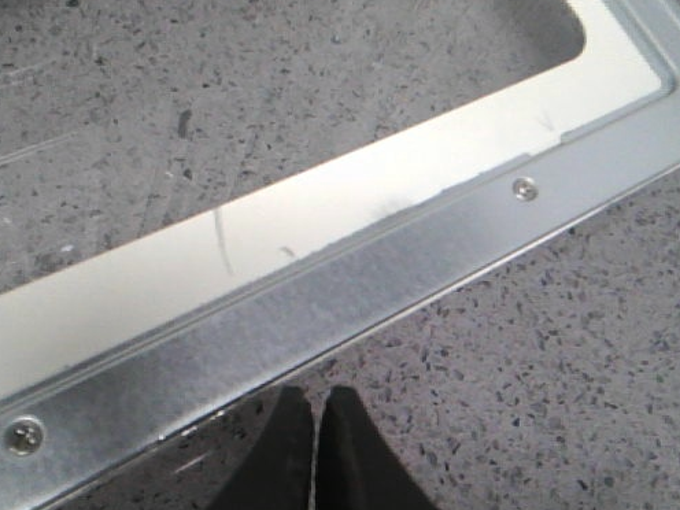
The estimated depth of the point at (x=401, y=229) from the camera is 15.4cm.
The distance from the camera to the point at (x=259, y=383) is 13.5cm.
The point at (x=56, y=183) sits 17.6cm from the camera.
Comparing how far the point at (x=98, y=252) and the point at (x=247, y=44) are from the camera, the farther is the point at (x=247, y=44).
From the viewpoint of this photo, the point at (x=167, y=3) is 20.6cm away.
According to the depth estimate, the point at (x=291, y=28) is 21.2cm from the camera.
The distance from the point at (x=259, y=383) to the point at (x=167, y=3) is 13.0cm.
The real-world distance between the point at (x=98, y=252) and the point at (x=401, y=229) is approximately 7.7cm.
